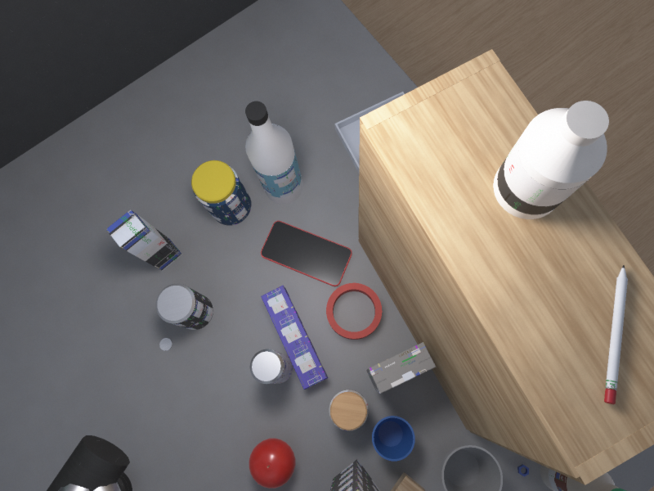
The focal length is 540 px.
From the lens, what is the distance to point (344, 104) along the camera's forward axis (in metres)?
1.082

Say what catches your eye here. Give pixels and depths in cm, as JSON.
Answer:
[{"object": "can", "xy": [184, 307], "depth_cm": 87.5}, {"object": "jar", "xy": [348, 410], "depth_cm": 84.7}, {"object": "pen", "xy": [615, 338], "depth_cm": 47.8}]

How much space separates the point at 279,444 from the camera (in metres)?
0.881

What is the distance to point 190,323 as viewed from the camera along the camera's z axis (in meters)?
0.912

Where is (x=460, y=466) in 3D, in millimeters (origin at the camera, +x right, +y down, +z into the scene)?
(225, 370, 904)

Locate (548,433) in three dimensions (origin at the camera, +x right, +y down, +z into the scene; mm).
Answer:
(194, 164, 470)

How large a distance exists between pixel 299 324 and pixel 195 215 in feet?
0.990

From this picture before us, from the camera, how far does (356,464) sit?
2.851 feet

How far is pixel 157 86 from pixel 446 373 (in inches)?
31.69

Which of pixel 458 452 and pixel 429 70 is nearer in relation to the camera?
pixel 458 452

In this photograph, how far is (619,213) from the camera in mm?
1876

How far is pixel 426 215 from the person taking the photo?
52.3 cm

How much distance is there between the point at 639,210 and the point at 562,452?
169.2 cm

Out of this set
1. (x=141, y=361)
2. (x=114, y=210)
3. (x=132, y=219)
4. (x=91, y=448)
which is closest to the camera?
(x=91, y=448)

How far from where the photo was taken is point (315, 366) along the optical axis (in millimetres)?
922

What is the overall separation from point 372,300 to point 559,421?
514 millimetres

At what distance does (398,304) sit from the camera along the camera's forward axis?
93.7cm

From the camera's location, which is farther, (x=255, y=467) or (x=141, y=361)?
(x=141, y=361)
